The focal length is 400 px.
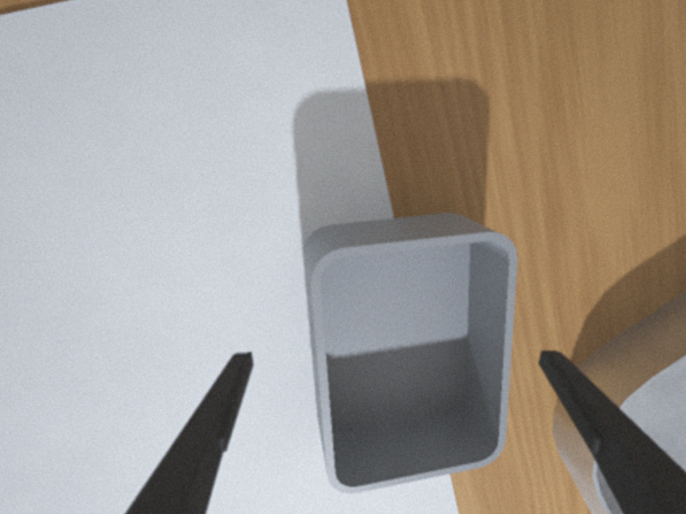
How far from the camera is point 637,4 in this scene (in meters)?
0.168

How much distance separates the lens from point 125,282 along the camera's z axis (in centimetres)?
16.6

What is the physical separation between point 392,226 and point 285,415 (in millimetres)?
107

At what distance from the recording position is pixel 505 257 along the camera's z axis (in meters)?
0.157

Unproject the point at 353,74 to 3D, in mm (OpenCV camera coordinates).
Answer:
(4, -73, 156)

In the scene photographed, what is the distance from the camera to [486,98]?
170 millimetres

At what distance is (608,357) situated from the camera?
217 millimetres

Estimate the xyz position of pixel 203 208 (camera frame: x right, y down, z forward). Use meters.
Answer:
(-0.056, -0.020, 0.162)

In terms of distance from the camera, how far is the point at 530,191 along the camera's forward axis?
18.7 centimetres

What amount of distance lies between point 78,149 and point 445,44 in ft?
0.487

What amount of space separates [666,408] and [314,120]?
0.870ft

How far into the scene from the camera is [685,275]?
0.220 metres

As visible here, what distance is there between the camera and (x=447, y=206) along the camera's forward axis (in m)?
0.182

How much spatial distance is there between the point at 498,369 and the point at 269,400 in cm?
10.6
